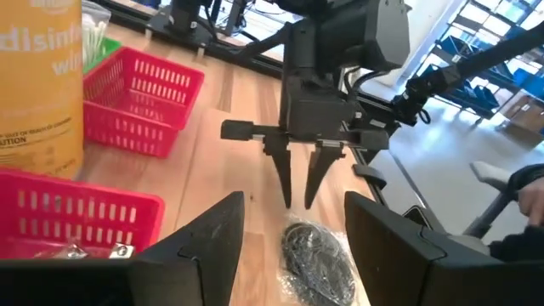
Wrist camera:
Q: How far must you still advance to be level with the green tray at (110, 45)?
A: 29.4 centimetres
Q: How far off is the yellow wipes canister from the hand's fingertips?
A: 17.2 centimetres
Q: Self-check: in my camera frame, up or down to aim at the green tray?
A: Up
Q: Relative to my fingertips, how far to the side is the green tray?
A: Left: 22.8 centimetres
